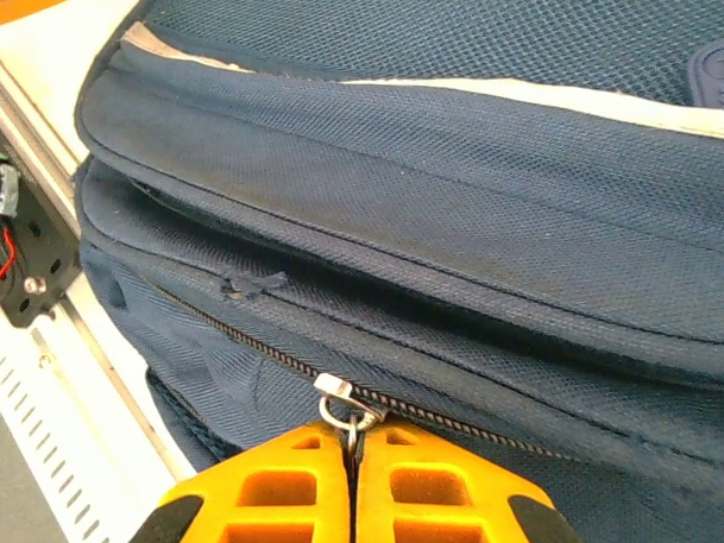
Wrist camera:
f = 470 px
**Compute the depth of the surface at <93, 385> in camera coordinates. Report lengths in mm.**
Approximately 284 millimeters.

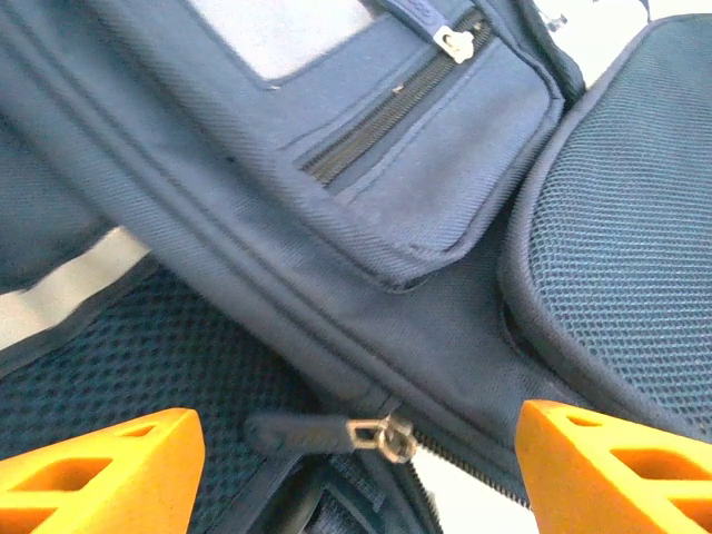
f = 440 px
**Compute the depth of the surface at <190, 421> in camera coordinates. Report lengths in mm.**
Approximately 87 millimeters.

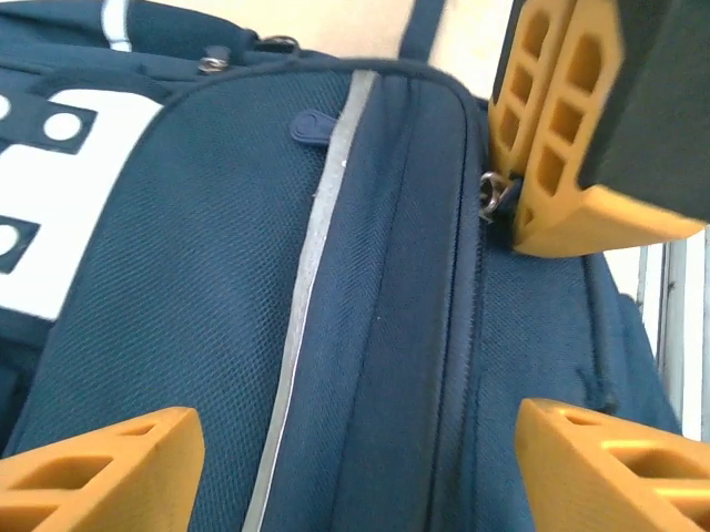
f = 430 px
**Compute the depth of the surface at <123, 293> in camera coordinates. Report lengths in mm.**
Approximately 149 millimeters.

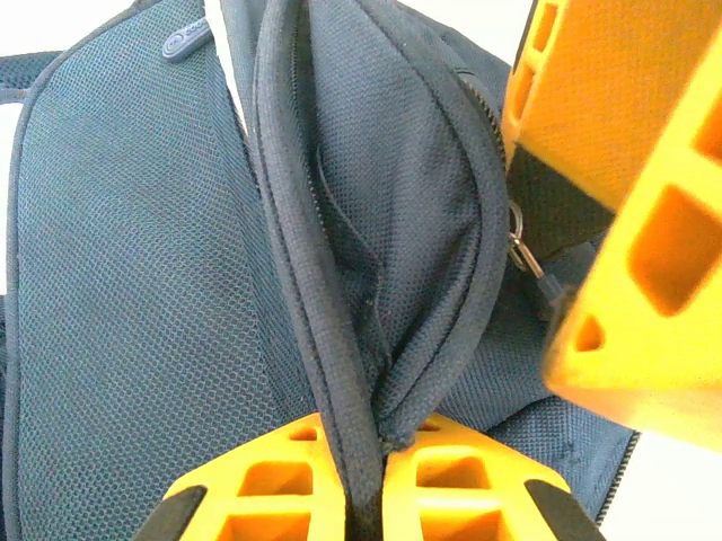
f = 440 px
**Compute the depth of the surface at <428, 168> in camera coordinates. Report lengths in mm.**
Approximately 77 millimeters.

